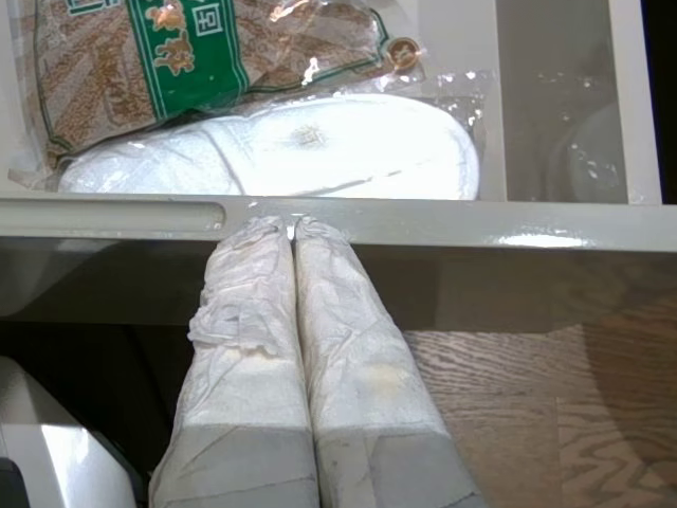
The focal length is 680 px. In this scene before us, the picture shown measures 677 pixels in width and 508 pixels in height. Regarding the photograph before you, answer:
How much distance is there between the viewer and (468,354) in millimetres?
783

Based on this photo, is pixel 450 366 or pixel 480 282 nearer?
pixel 480 282

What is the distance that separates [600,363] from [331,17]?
0.546 metres

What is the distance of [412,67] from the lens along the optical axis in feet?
1.372

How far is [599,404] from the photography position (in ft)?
2.558

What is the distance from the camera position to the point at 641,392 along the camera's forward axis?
0.788 metres

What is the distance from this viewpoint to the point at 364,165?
384 mm

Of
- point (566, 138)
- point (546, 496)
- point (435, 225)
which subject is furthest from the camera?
point (546, 496)

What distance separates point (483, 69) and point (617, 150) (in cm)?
15.8

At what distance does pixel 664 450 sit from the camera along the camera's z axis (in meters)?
0.773

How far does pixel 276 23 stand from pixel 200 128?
76 millimetres

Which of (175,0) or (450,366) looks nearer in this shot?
(175,0)

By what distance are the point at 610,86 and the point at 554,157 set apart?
6.4 cm

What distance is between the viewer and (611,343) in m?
0.801

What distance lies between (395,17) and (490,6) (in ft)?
0.209

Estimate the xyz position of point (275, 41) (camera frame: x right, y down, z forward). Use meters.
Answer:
(-0.036, -0.122, 0.401)

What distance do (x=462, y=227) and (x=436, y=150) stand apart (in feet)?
0.452

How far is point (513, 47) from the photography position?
1.346 feet

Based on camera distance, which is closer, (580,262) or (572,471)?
(580,262)

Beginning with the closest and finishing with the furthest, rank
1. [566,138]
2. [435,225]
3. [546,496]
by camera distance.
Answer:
[435,225] → [566,138] → [546,496]

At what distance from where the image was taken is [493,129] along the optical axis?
42.9cm

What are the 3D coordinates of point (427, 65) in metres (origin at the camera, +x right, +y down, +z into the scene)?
(0.053, -0.112, 0.427)

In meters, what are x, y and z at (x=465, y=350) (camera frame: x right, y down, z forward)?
(0.141, 0.108, 0.785)
